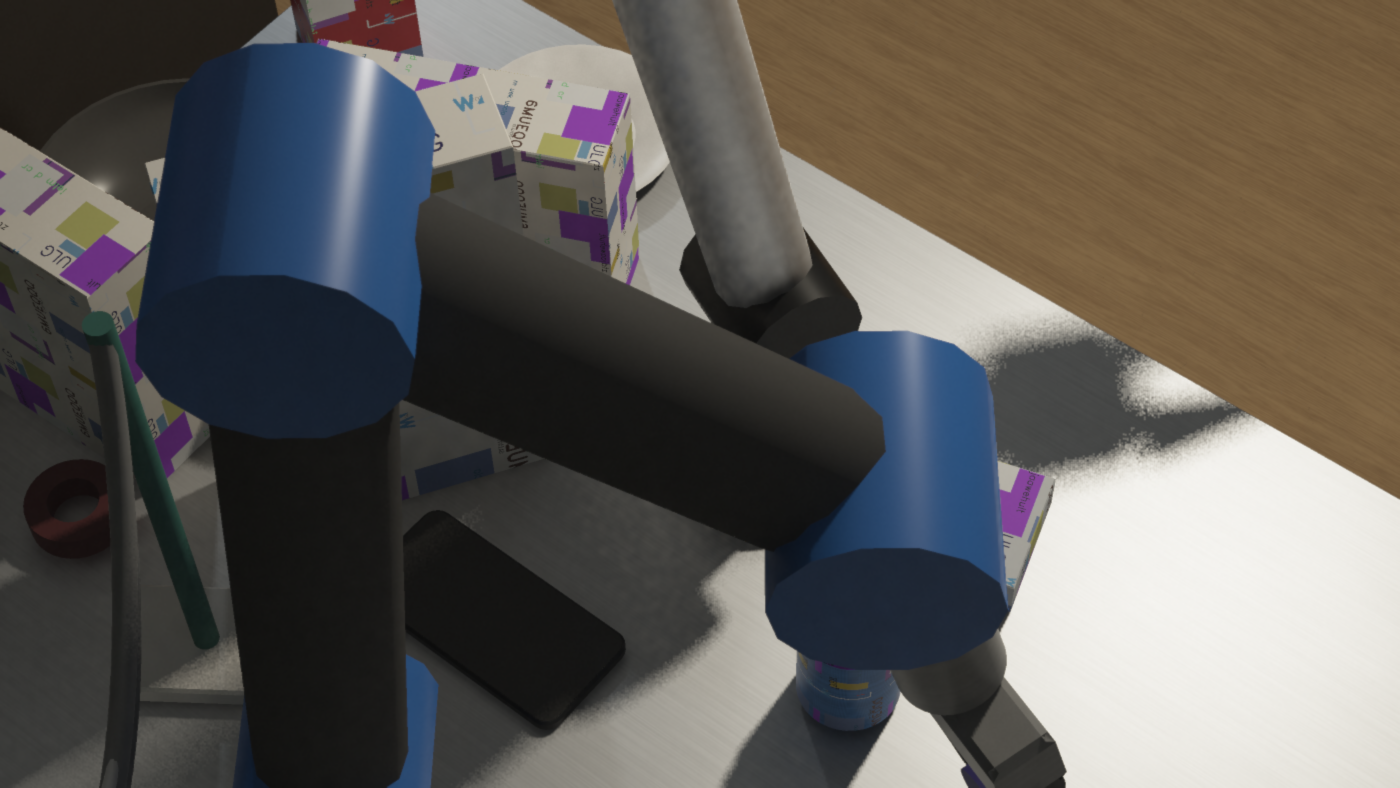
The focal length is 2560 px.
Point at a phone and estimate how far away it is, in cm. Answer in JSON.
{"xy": [502, 622], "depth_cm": 150.9}
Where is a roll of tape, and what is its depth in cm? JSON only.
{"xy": [56, 493], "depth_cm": 156.4}
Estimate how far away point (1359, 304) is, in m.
2.417
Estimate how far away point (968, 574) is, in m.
1.030
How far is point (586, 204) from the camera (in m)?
1.548
